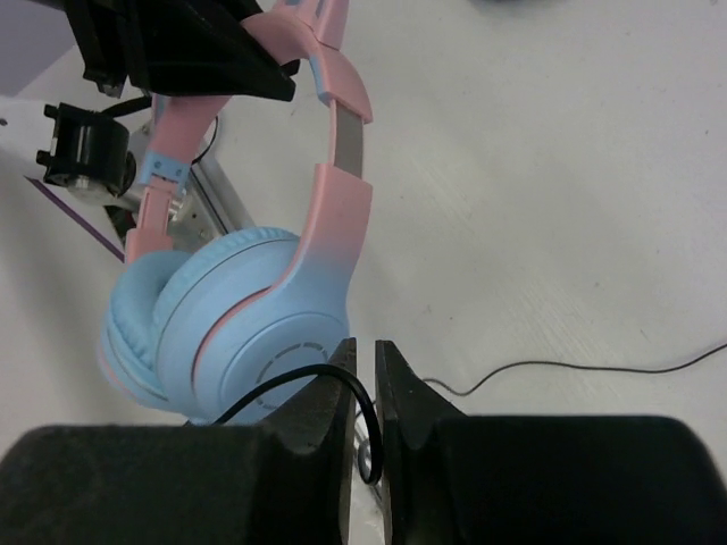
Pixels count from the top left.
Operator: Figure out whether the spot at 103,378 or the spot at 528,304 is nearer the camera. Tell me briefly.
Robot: Closer: the spot at 528,304
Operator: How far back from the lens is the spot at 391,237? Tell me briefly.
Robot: Estimated at 49.9cm.
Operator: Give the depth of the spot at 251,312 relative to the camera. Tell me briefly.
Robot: Close to 15.8cm.
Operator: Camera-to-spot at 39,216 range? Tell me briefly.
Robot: Approximately 62.8cm.
